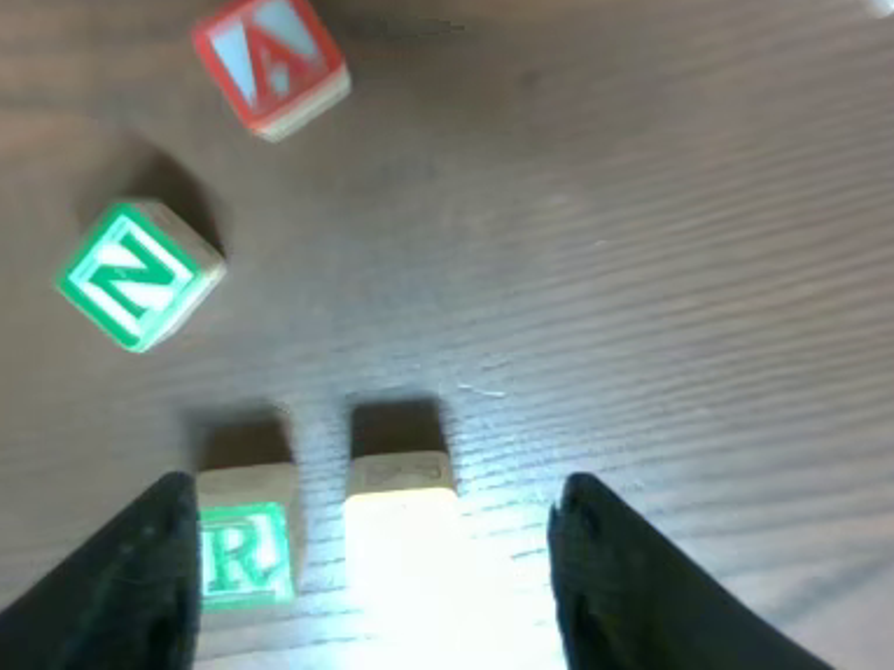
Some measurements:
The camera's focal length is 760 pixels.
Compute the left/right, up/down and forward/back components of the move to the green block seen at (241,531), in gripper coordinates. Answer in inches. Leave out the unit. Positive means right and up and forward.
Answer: -1.3, -3.2, 2.9
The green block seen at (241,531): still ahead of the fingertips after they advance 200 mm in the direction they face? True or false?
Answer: false
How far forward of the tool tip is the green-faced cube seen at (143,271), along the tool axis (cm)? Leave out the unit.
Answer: 10.2
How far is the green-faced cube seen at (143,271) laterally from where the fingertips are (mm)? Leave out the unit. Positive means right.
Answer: -57
